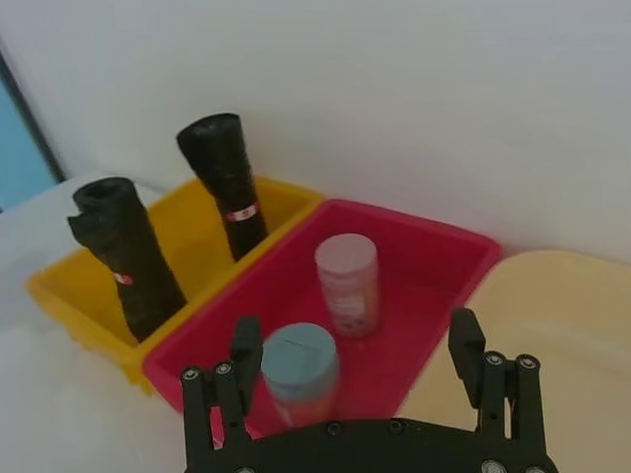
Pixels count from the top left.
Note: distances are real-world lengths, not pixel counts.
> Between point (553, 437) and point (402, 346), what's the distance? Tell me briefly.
Around 127 millimetres.
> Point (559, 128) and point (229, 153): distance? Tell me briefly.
I get 268 millimetres.
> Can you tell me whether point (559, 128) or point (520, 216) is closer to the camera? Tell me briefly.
Point (559, 128) is nearer the lens.
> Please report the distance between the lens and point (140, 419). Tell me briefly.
The camera is 371 millimetres from point (140, 419).
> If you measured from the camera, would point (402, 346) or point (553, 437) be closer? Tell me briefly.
Point (553, 437), I think.
